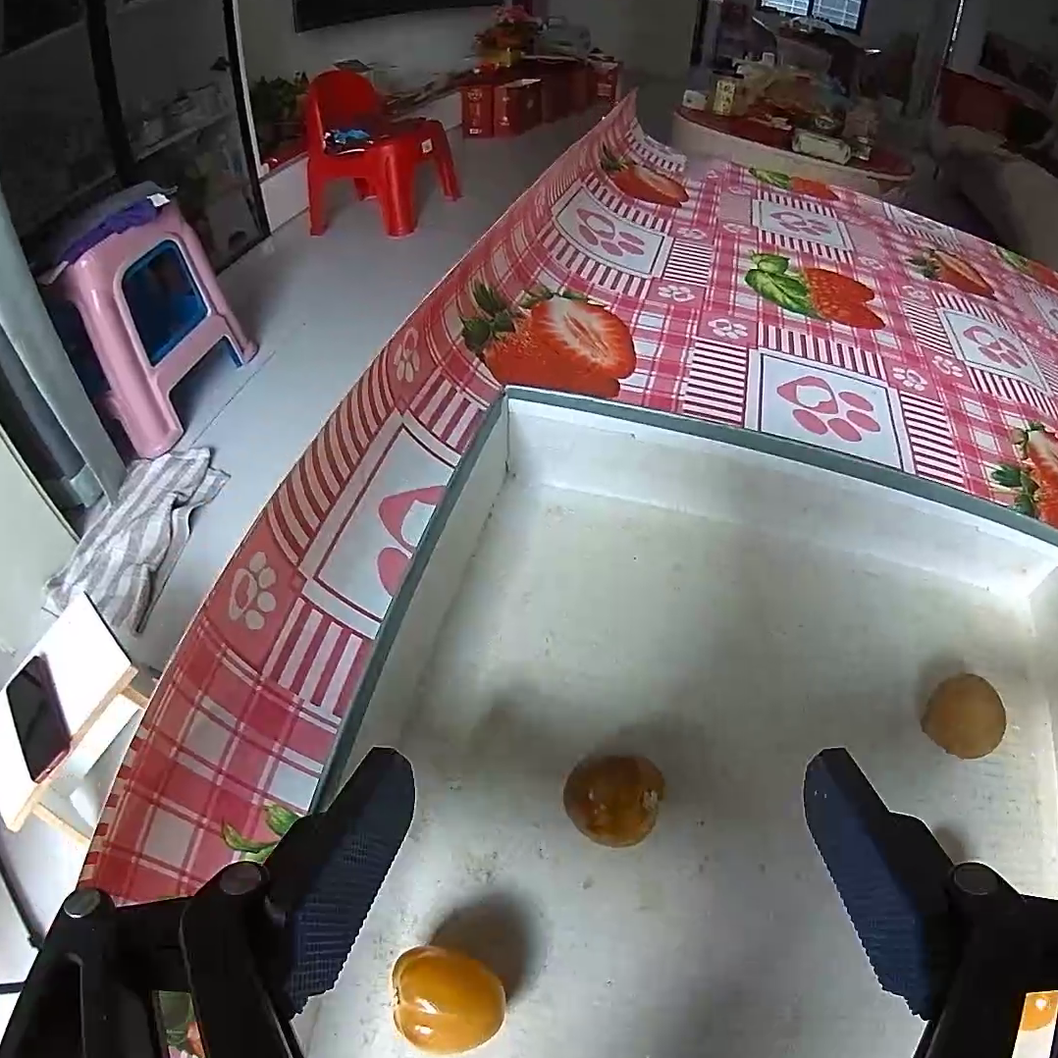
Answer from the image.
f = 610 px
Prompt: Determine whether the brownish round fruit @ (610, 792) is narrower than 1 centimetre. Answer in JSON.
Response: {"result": false}

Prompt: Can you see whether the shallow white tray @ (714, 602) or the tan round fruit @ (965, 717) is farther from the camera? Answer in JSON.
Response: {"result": "shallow white tray"}

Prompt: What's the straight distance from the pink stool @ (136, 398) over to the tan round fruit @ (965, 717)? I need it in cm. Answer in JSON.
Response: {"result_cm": 130.6}

